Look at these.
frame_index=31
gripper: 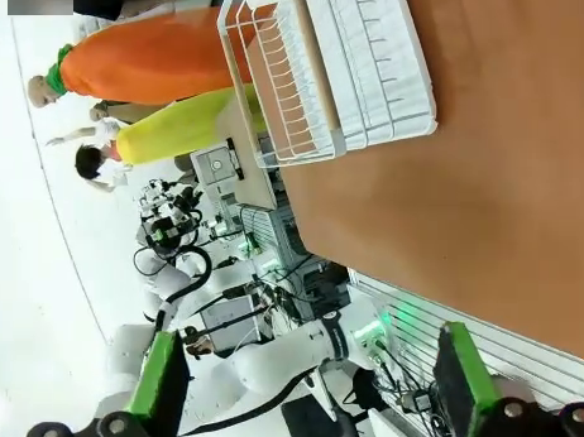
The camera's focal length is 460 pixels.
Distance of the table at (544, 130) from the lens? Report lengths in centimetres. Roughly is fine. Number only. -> 38
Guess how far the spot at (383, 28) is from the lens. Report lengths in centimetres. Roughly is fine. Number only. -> 56
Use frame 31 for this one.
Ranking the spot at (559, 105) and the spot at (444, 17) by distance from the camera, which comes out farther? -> spot at (444, 17)
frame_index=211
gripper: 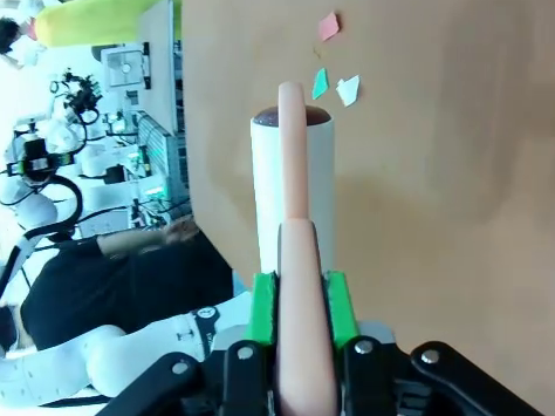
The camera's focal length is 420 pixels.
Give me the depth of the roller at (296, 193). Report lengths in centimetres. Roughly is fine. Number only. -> 18
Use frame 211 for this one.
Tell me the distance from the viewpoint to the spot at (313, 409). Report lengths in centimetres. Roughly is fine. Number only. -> 11
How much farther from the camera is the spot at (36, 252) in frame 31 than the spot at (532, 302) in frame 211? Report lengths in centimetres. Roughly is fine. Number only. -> 469
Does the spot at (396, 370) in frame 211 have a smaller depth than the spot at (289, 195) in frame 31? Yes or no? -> yes
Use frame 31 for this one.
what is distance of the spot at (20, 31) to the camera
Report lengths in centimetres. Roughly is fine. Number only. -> 449
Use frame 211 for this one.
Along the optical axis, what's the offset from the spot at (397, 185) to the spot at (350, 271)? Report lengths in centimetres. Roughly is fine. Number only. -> 8
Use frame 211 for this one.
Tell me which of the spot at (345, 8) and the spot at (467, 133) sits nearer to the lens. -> spot at (467, 133)
